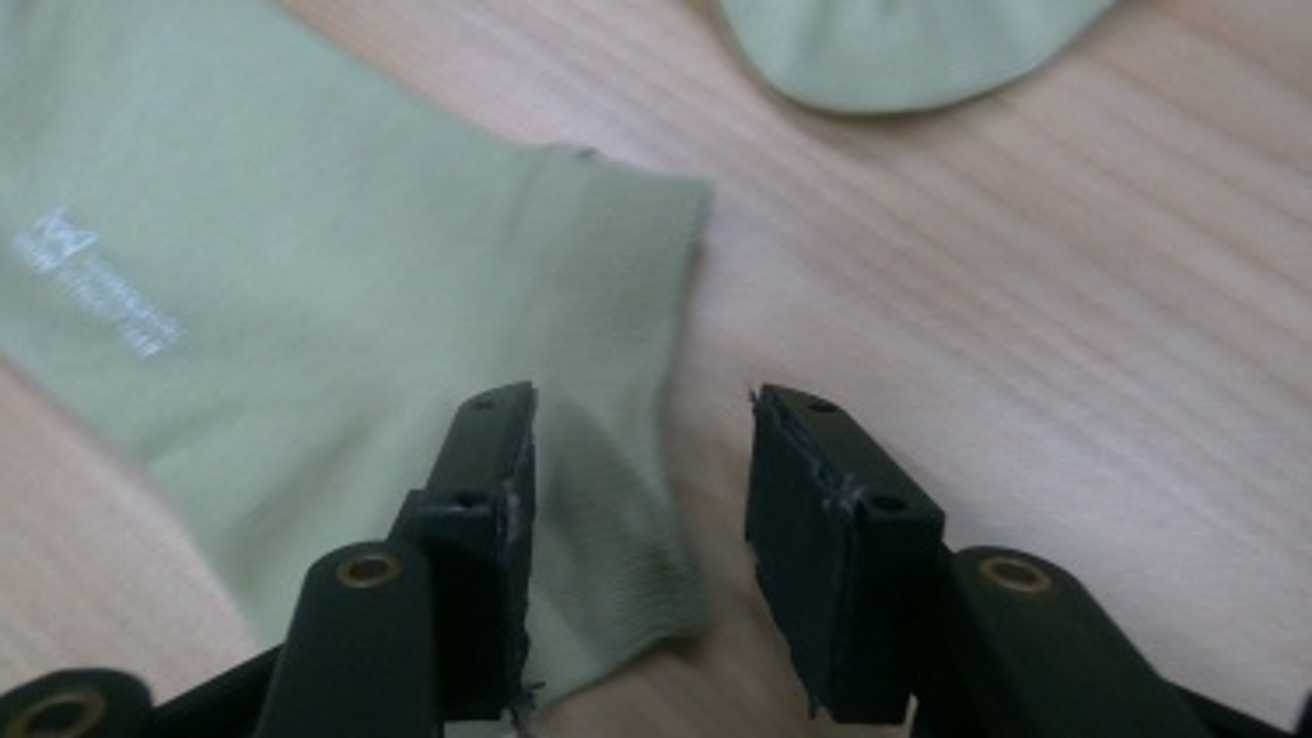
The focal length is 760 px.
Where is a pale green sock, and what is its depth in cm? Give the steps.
Location: (253, 253)
Opposite edges: (217, 568), (320, 39)
Apparent size = sqrt((320 - 217)^2 + (568 - 39)^2) = 539 px
True size: about 9.6 cm
Depth = focal length * true size / apparent size = 760 * 9.6 / 539 = 13.5 cm
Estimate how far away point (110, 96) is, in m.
0.137
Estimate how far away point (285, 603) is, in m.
0.114
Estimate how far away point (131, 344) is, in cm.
12.6
